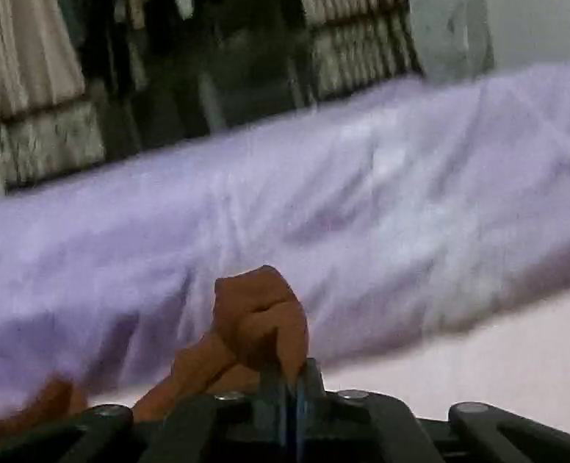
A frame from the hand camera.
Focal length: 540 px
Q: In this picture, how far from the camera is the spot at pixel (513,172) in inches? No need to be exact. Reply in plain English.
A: The camera is separated from the spot at pixel (513,172) by 22 inches.
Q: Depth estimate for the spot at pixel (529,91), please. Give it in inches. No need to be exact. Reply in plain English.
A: The camera is separated from the spot at pixel (529,91) by 27 inches.
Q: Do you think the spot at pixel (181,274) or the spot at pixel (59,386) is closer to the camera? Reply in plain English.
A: Of the spot at pixel (181,274) and the spot at pixel (59,386), the lower depth value goes to the spot at pixel (59,386).
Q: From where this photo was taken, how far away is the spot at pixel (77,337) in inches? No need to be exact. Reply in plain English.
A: The spot at pixel (77,337) lies at roughly 19 inches from the camera.
